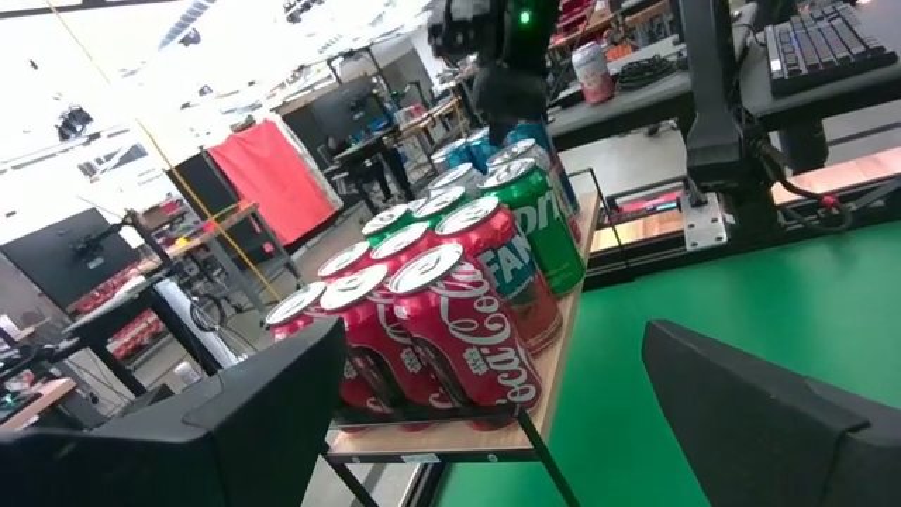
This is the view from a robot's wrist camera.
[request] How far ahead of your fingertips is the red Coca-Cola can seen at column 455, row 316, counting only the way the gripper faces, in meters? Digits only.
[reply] 0.147
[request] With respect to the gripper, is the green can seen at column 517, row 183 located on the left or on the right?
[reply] right
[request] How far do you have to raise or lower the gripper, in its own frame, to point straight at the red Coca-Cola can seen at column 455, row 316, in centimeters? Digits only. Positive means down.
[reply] 7.0
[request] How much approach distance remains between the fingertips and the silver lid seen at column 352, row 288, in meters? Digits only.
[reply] 0.198
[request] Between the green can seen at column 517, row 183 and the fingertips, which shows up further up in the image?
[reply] the green can seen at column 517, row 183
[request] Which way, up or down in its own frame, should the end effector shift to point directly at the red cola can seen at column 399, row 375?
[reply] down
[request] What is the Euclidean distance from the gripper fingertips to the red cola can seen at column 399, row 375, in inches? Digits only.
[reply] 9.0
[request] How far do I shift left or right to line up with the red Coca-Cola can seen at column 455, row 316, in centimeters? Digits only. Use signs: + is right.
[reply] -1.0
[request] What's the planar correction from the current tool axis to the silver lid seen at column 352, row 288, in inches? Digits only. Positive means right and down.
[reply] (-3.3, 2.9)
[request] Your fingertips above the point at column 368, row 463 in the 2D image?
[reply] yes
